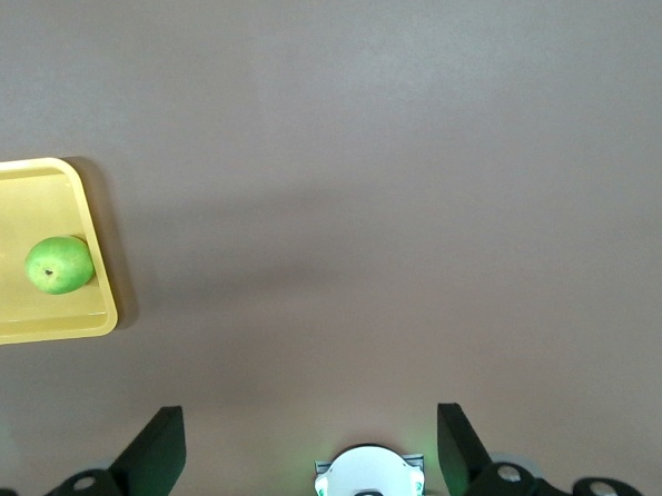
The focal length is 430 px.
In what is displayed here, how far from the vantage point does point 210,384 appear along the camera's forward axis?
0.701m

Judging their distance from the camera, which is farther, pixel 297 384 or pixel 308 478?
pixel 308 478

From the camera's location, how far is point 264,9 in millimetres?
540

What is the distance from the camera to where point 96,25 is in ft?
1.811

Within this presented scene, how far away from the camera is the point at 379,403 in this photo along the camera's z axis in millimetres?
699

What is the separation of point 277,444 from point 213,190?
17.38 inches

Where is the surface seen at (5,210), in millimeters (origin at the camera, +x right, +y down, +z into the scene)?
(-465, -53, 620)

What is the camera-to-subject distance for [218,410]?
28.17 inches

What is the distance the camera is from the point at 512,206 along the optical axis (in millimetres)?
598

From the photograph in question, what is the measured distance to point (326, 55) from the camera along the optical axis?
552 millimetres

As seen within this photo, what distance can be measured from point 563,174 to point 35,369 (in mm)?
868

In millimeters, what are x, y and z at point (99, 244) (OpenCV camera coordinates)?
(-336, -6, 630)

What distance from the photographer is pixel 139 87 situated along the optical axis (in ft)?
1.875

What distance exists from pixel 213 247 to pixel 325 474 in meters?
0.437

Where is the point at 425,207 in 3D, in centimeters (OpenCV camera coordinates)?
(13.3, -5.7, 60.3)

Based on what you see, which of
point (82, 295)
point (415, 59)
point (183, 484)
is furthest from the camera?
point (183, 484)

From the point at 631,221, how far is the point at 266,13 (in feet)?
1.869

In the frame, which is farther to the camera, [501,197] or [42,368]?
[42,368]

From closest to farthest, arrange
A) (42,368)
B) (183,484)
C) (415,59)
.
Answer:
(415,59), (42,368), (183,484)

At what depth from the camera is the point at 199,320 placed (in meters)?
0.667

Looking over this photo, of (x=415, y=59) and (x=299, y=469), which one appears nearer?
(x=415, y=59)

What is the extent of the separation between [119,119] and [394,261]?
426mm

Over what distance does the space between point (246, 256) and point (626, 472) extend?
0.746 metres
